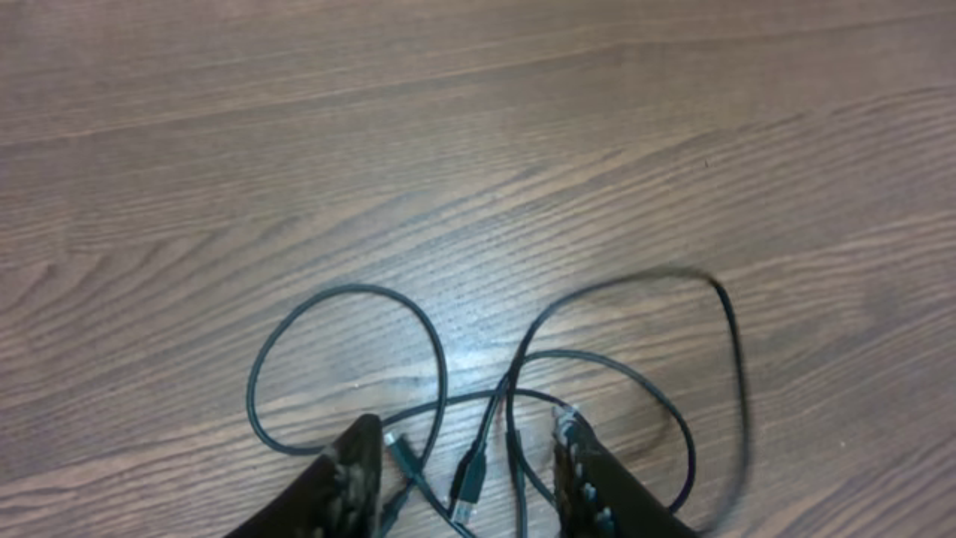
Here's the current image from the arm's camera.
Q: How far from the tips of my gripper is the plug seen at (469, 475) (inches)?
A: 8.4 inches
